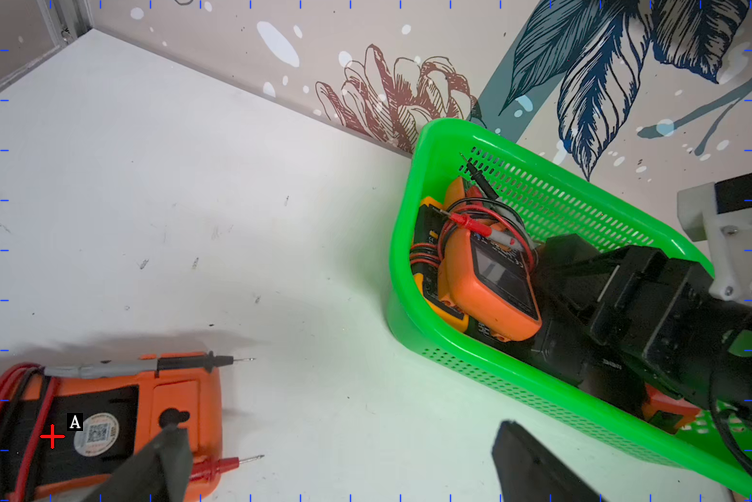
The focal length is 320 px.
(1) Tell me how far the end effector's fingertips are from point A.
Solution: Roughly 17.5 cm
